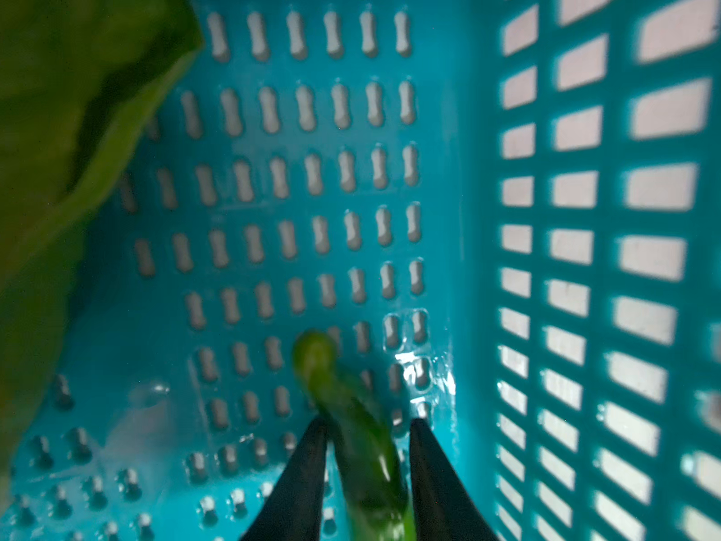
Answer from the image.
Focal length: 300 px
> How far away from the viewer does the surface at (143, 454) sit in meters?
It's roughly 0.090 meters from the lens.
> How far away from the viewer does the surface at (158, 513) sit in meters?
It's roughly 0.094 meters from the lens.
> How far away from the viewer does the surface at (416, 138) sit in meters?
It's roughly 0.082 meters from the lens.
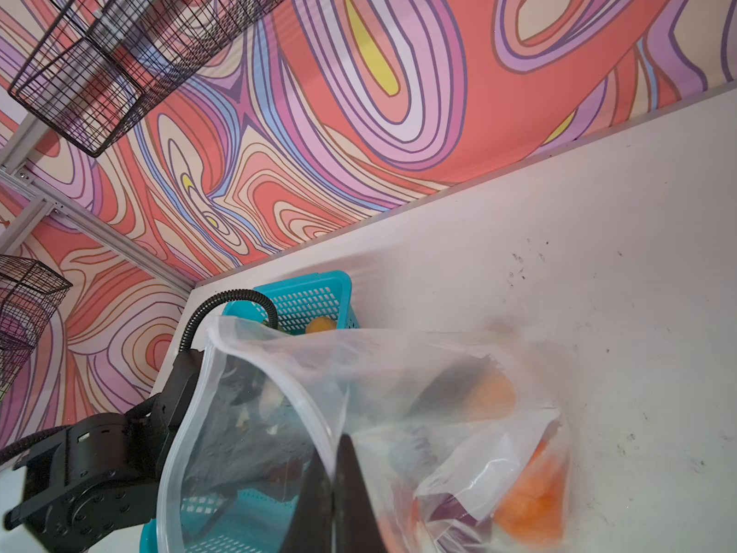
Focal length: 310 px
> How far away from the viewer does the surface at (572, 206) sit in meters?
It's roughly 0.447 meters from the lens.
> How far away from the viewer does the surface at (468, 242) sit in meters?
It's roughly 0.493 meters from the lens.
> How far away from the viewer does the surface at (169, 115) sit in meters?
It's roughly 0.512 meters from the lens.
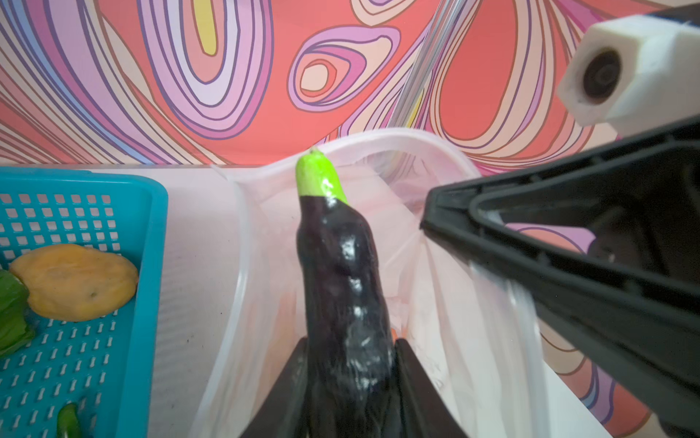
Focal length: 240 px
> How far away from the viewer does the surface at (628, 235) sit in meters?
It's roughly 0.076 meters from the lens.
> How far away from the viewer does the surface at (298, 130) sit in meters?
It's roughly 0.566 meters from the lens.
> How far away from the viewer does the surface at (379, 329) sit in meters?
It's roughly 0.078 meters from the lens.
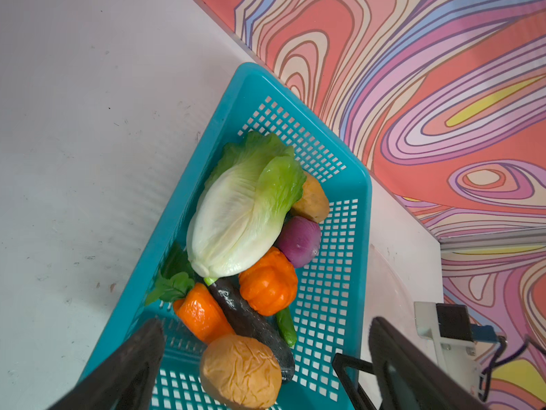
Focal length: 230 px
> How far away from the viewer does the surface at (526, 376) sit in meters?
It's roughly 0.562 meters from the lens.
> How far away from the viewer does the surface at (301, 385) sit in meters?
It's roughly 0.293 meters from the lens.
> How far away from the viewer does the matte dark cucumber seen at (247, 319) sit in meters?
It's roughly 0.270 meters from the lens.
